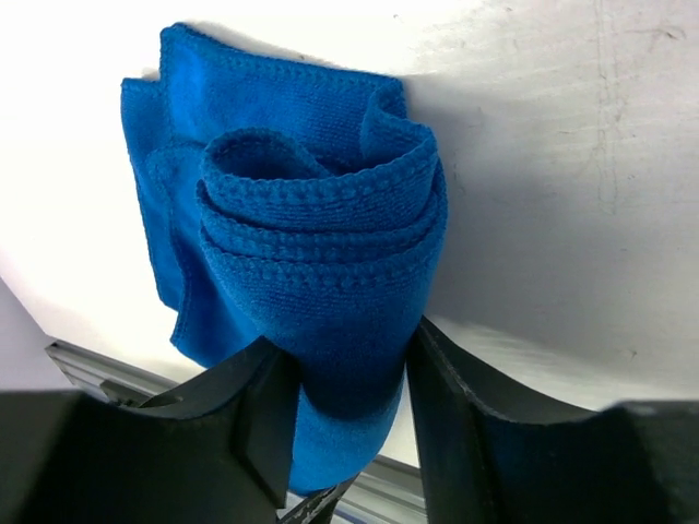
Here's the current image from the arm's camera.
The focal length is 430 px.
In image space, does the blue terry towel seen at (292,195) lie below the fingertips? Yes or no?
no

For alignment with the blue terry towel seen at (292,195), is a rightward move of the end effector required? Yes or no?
no

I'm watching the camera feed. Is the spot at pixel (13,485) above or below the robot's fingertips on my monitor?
below

